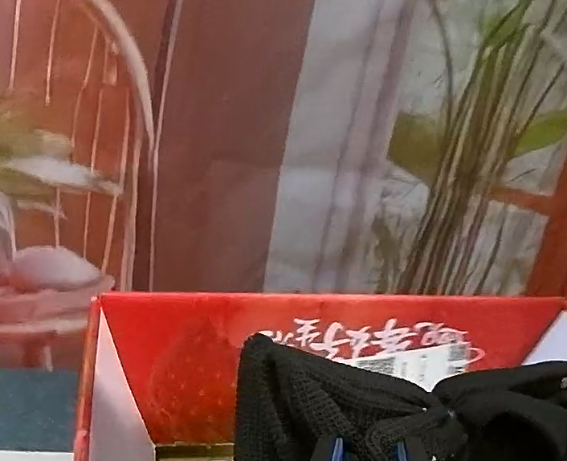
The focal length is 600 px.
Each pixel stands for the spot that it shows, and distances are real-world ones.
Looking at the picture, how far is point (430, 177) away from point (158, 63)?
0.258 m

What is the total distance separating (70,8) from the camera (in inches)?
16.46

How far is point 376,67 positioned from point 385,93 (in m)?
0.025

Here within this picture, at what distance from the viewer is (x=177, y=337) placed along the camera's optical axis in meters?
0.319

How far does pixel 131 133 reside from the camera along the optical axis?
0.477 meters

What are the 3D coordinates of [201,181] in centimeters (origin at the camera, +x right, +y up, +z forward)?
(-7.0, 4.2, 50.7)

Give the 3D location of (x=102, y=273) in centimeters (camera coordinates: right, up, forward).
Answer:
(-16.8, -3.6, 53.6)

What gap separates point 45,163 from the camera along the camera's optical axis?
0.474 meters

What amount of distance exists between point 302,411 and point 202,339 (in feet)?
0.597

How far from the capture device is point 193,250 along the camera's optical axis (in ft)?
1.763

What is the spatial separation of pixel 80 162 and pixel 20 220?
3.07 inches

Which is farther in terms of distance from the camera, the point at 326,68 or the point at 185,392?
the point at 326,68

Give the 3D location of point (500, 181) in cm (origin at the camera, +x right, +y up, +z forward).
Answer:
(20.3, 4.9, 54.2)

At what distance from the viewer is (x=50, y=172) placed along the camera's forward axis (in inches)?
18.84

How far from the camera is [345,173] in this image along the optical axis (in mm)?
522

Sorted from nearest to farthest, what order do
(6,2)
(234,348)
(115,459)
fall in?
(115,459) → (234,348) → (6,2)

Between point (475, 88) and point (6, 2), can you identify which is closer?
point (6, 2)

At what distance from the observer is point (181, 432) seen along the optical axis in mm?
348

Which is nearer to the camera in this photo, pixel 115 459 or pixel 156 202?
pixel 115 459

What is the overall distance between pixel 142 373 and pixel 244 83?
250 mm

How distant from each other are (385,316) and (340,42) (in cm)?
23.8

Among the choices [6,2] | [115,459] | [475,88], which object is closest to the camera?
[115,459]

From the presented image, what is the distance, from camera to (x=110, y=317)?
0.304 meters
